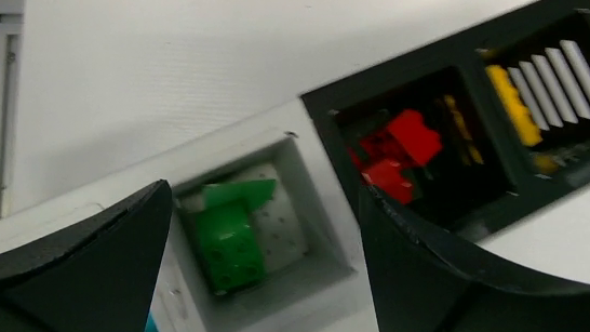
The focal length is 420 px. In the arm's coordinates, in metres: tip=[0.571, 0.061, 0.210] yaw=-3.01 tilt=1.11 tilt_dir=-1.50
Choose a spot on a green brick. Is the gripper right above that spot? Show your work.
Green brick: pixel (225, 241)
Where the gripper would land: (246, 210)
Gap right in the picture ≈ -0.012 m
Gap up in the picture ≈ -0.020 m
Picture right, in the arm's axes = (cos(yaw), sin(yaw)) = (cos(-3.01), sin(-3.01)) = (-0.991, -0.131)
Picture up, in the arm's axes = (-sin(yaw), cos(yaw)) = (0.131, -0.991)
Move = gap right · picture right + gap up · picture up = -0.012 · (-0.991, -0.131) + (-0.020) · (0.131, -0.991) = (0.009, 0.021) m
Target = tip + move = (0.571, 0.061) + (0.009, 0.021) = (0.580, 0.082) m
Length of the move = √(0.009² + 0.021²) = 0.023 m
Lined up (within 0.02 m)? 0.023 ≥ 0.02, so no
